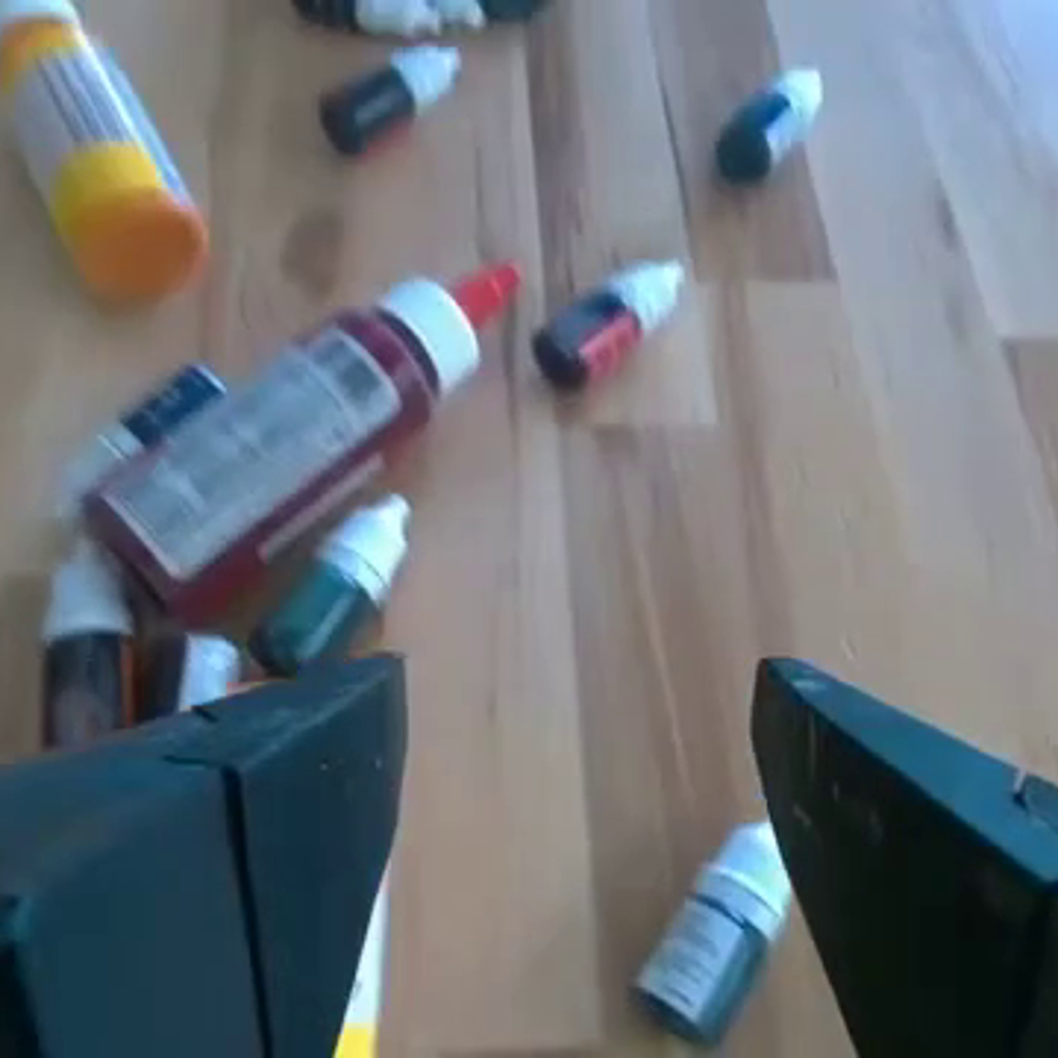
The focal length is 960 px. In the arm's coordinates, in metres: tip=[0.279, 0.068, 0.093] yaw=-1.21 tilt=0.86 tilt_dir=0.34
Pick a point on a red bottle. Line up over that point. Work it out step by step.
Red bottle: at (254, 471)
Where the gripper would land: (541, 857)
Offset right in the picture ≈ -0.063 m
Offset up in the picture ≈ 0.072 m
Picture right, in the arm's axes = (cos(yaw), sin(yaw)) = (cos(-1.21), sin(-1.21)) = (0.353, -0.936)
Picture up, in the arm's axes = (-sin(yaw), cos(yaw)) = (0.936, 0.353)
Move = offset right · picture right + offset up · picture up = -0.063 · (0.353, -0.936) + 0.072 · (0.936, 0.353) = (0.045, 0.084) m
Target = tip + move = (0.279, 0.068) + (0.045, 0.084) = (0.324, 0.152) m
Length of the move = √(0.045² + 0.084²) = 0.095 m
Lined up before moving (within 0.02 m)? 0.095 ≥ 0.02, so no
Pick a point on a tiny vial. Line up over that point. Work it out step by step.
Tiny vial: at (703, 968)
Where the gripper would land: (541, 857)
Offset right in the picture ≈ 0.029 m
Offset up in the picture ≈ -0.022 m
Picture right, in the arm's axes = (cos(yaw), sin(yaw)) = (cos(-1.21), sin(-1.21)) = (0.353, -0.936)
Picture up, in the arm's axes = (-sin(yaw), cos(yaw)) = (0.936, 0.353)
Move = offset right · picture right + offset up · picture up = 0.029 · (0.353, -0.936) + (-0.022) · (0.936, 0.353) = (-0.010, -0.035) m
Target = tip + move = (0.279, 0.068) + (-0.010, -0.035) = (0.269, 0.033) m
Length of the move = √((-0.010)² + (-0.035)²) = 0.036 m
Lined up before moving (within 0.02 m)? 0.036 ≥ 0.02, so no
